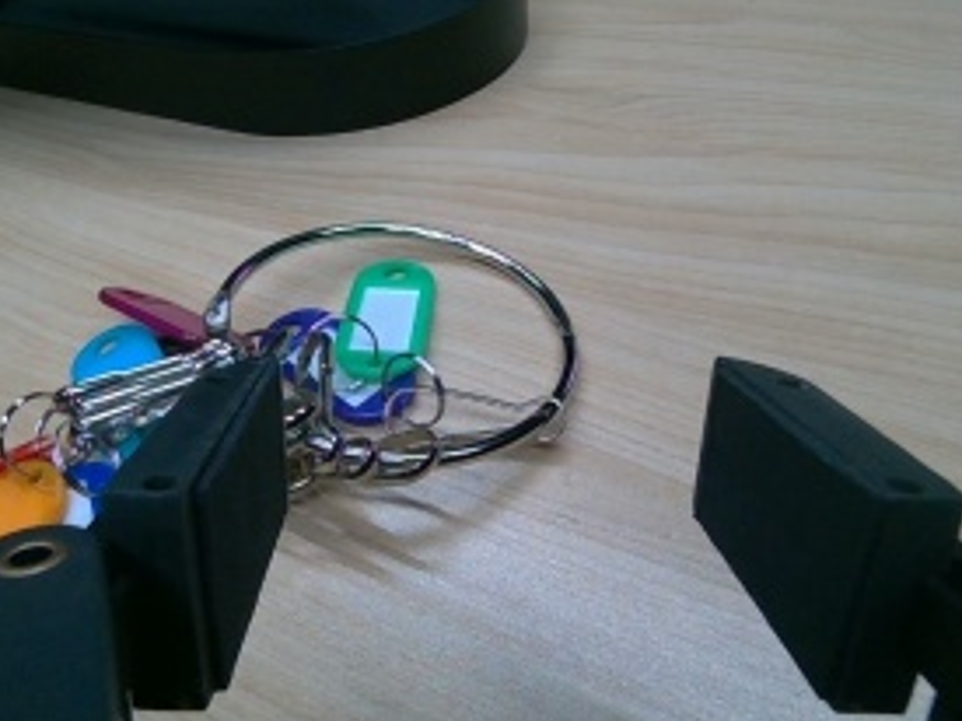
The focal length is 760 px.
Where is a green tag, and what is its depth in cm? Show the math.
Pixel: (390, 306)
Opposite edges: (346, 315), (430, 326)
Span in pixels = √((430 - 346)² + (326 - 315)²) = 85 px
Actual span ≈ 2.1 cm
Depth = focal length · actual span / span in pixels = 760 · 2.1 / 85 = 18.8 cm
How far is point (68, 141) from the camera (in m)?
0.282
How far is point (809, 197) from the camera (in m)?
0.214
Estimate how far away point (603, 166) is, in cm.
23.6
